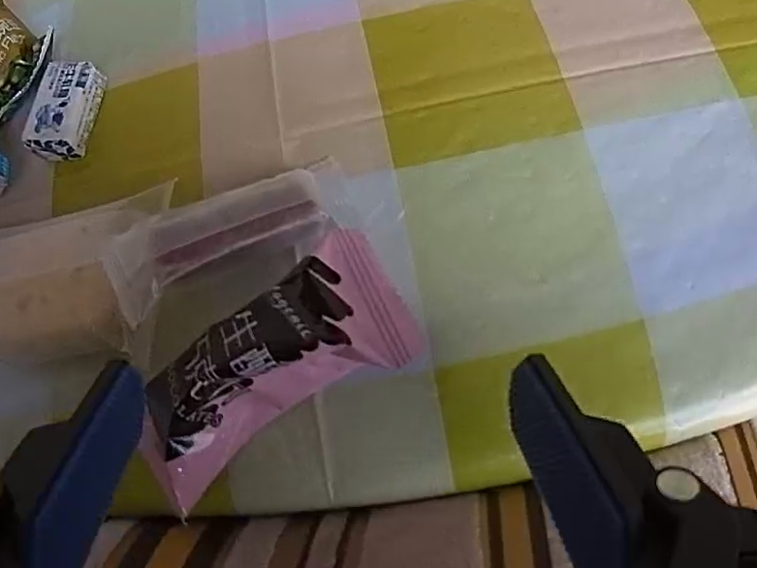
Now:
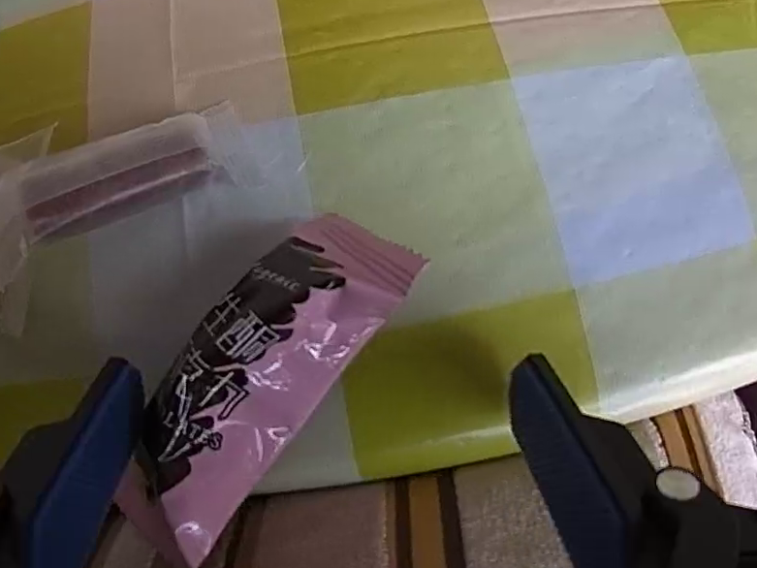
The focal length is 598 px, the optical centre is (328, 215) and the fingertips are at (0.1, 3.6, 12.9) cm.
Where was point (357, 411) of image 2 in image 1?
[452, 431]
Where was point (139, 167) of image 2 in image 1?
[258, 218]
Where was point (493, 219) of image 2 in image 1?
[570, 259]
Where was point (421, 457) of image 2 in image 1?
[509, 469]
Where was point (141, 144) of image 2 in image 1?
[258, 198]
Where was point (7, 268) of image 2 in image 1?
[138, 307]
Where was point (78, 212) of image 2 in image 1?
[205, 259]
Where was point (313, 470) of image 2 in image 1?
[412, 483]
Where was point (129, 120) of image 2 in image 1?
[242, 175]
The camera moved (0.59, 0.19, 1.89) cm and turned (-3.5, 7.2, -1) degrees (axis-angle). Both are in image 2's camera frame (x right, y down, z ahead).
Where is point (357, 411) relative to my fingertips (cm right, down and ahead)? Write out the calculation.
Same point in image 1: (452, 431)
Lens distortion: too large to triangulate
Estimated depth ≈ 12.6 cm
Right of the camera ≈ 0.6 cm
Down from the camera ≈ 4.3 cm
From the fingertips = (right, down, depth) - fingertips = (0.6, 4.3, 12.6) - (0.1, 3.6, 12.9) = (0.5, 0.7, -0.3) cm
If I closed now, would that point be between the fingertips? yes
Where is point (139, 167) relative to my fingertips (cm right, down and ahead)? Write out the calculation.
Same point in image 1: (258, 218)
Lens distortion: too large to triangulate
Estimated depth ≈ 12.9 cm
Right of the camera = (x - centre x) · depth / focal length = (139 - 328) · 12.9 / 598 = -4.1 cm
Down from the camera = (y - centre y) · depth / focal length = (167 - 215) · 12.9 / 598 = -1.0 cm
From the fingertips = (right, down, depth) - fingertips = (-4.1, -1.0, 12.9) - (0.1, 3.6, 12.9) = (-4.2, -4.6, 0.0) cm
If I closed now, would that point be between the fingertips? no
